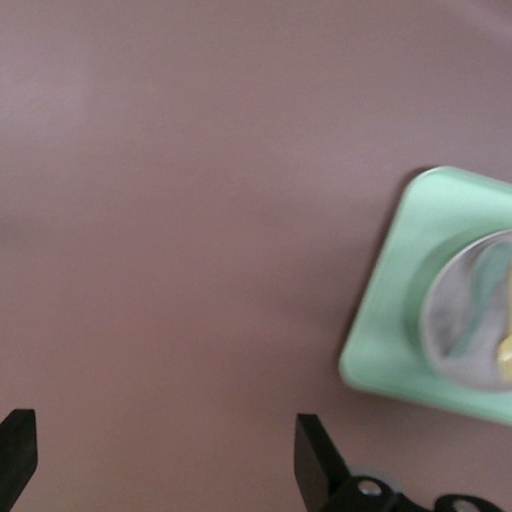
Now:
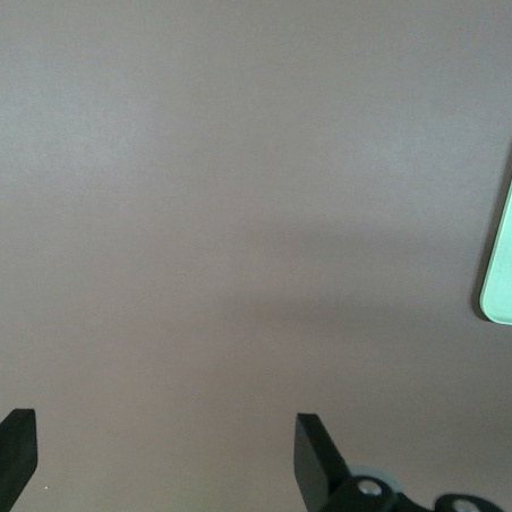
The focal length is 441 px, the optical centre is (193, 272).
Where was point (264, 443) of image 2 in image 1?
[85, 486]
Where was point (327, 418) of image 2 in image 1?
[158, 468]
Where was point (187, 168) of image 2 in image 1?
[8, 165]
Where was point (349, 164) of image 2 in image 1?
[203, 187]
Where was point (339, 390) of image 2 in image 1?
[173, 439]
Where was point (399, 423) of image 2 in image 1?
[238, 481]
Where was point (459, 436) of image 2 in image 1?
hidden
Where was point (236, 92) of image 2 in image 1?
[71, 81]
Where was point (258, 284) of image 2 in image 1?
[87, 312]
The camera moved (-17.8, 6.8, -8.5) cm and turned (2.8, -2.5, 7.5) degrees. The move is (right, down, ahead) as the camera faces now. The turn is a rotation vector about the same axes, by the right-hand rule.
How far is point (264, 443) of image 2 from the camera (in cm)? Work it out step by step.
In image 1: (85, 486)
Lens distortion: small
Corrected for the turn = (85, 486) rotated by (-2.8, 2.5, -7.5) degrees = (133, 523)
Shift in x = 133 − 264 = -131 px
Pixels from centre = 133 − 193 = -60 px
Depth = (focal length × move right − pixels from centre × move ahead) / shift = (441 × (-17.8) − (-60) × (-8.5)) / (-131) = (-7849.8 − 510) / (-131) = -8359.8 / (-131) = 63.8 cm
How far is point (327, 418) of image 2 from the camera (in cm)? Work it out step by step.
In image 1: (158, 468)
Lens distortion: small
Corrected for the turn = (158, 468) rotated by (-2.8, 2.5, -7.5) degrees = (205, 496)
Shift in x = 205 − 327 = -122 px
Pixels from centre = 205 − 193 = 12 px
Depth = (focal length × move right − pixels from centre × move ahead) / shift = (441 × (-17.8) − 12 × (-8.5)) / (-122) = (-7849.8 − (-102)) / (-122) = -7747.8 / (-122) = 63.5 cm
